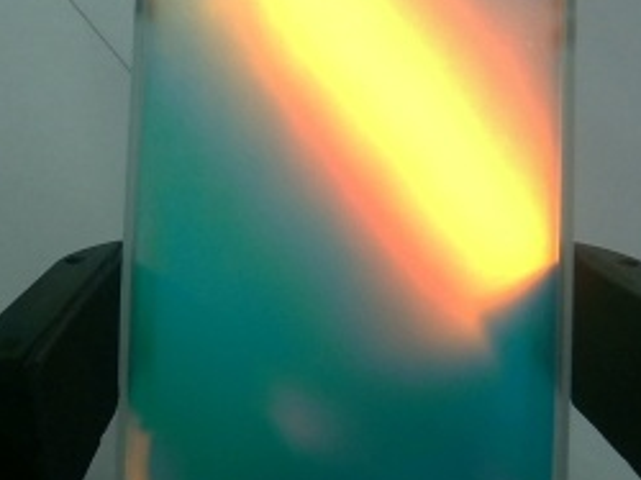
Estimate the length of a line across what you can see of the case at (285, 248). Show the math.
Real size ≈ 6.5 cm
Opposite edges: (127, 247), (570, 250)
Apparent size = √((570 − 127)² + (250 − 247)²) = 443 px
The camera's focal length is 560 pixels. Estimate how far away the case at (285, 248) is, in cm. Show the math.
Distance from the camera = focal length × real size ÷ apparent size = 560 × 6.5 ÷ 443 = 8.2 cm
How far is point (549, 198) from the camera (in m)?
0.081
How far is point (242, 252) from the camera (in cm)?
8.1
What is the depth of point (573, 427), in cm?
13.8
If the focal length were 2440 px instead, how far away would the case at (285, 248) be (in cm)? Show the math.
Distance from the camera = focal length × real size ÷ apparent size = 2440 × 6.5 ÷ 443 = 35.8 cm
